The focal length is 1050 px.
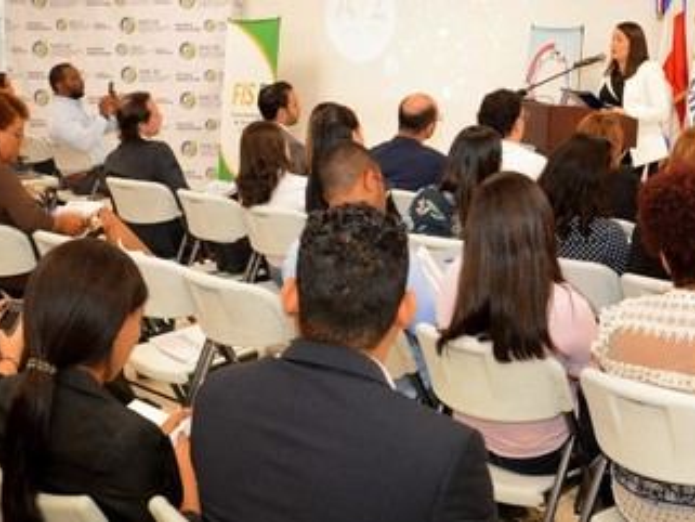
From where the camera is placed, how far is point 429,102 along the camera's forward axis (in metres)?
5.46

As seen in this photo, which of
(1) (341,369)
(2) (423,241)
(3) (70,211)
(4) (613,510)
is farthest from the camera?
(3) (70,211)

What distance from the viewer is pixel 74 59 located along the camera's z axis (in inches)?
412

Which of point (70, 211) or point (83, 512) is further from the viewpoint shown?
point (70, 211)

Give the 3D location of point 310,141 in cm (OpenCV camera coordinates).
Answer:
(-18, -59, 524)

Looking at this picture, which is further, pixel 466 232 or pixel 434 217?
pixel 434 217

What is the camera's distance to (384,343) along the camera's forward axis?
5.15 ft

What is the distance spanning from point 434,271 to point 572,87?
16.9ft

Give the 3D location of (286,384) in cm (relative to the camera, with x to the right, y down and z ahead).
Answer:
(-9, 18, 150)

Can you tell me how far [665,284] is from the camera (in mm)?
3243

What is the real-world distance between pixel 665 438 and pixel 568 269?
1.40m

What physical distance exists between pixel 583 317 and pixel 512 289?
0.85ft

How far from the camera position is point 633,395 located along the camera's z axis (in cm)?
214

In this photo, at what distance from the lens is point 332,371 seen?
4.84ft

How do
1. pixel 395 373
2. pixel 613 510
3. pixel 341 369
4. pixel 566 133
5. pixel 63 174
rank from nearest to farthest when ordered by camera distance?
pixel 341 369 → pixel 613 510 → pixel 395 373 → pixel 566 133 → pixel 63 174

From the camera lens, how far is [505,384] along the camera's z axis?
259cm

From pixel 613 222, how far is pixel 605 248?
0.12m

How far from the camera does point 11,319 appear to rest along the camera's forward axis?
11.4ft

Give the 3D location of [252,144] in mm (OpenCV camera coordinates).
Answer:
(-432, -530, 4775)

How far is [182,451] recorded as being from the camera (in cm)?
184

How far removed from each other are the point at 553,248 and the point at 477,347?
338mm

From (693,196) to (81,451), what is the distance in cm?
140

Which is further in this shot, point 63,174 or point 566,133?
point 63,174
